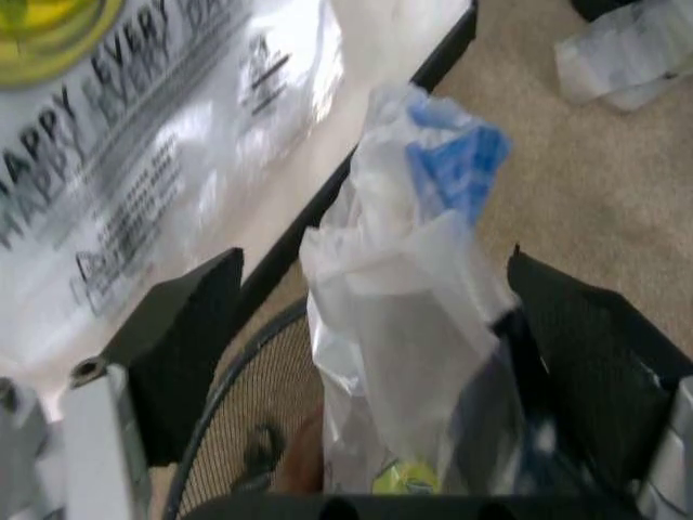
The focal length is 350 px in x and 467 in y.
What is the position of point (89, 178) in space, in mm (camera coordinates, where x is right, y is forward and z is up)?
(-180, 244, 44)

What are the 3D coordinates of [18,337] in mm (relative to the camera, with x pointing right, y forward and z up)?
(-226, 239, -39)

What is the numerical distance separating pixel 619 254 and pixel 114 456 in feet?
1.76

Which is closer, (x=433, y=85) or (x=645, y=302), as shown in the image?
(x=645, y=302)

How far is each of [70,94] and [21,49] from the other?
0.03 meters

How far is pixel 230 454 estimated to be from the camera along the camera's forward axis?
46.1cm

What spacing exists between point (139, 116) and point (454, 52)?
0.52m

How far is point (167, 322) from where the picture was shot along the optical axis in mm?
84

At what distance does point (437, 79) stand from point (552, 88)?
0.18 meters

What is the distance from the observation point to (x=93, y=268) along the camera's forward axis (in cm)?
26.0

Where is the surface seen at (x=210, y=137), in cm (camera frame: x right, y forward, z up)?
(-11.6, 29.9, 8.1)

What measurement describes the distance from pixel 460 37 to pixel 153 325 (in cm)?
64.6

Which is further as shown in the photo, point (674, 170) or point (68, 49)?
point (674, 170)

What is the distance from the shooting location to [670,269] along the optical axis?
0.41 metres

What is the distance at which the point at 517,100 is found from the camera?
1.820 feet

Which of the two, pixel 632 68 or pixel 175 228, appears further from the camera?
pixel 632 68

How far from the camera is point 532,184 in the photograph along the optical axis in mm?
498

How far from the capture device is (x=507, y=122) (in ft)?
1.78

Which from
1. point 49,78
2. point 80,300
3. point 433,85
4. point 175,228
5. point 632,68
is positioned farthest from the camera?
point 433,85

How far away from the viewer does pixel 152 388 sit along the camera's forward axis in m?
0.08

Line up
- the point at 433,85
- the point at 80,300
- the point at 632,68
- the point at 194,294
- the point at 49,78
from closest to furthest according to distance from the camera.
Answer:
the point at 194,294, the point at 49,78, the point at 80,300, the point at 632,68, the point at 433,85

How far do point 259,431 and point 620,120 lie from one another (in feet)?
1.98

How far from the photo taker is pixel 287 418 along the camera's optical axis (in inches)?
18.47
